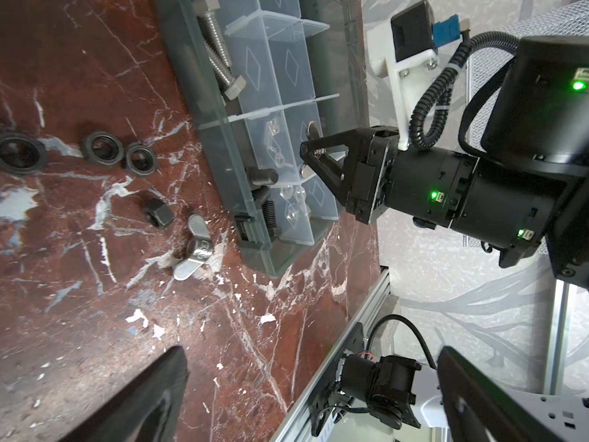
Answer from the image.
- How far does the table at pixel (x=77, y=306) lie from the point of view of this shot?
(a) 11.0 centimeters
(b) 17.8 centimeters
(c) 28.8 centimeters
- b
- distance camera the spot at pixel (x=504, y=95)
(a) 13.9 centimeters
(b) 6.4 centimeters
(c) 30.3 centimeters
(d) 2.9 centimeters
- a
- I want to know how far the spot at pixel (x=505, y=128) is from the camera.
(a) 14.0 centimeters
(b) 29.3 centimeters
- a
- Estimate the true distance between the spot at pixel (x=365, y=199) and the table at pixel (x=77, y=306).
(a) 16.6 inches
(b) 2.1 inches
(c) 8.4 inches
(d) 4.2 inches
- c
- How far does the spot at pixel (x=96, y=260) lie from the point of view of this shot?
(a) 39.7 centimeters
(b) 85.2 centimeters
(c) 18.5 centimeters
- c
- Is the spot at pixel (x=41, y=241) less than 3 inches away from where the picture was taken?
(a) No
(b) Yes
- a
